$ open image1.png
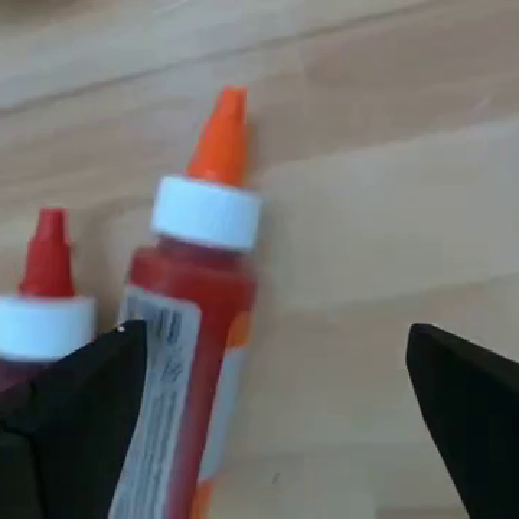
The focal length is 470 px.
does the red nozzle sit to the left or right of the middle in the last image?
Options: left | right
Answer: left
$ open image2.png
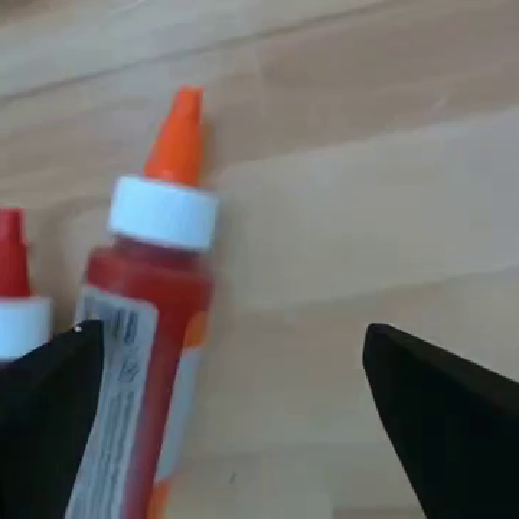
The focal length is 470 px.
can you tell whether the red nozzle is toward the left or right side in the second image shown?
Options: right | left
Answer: left
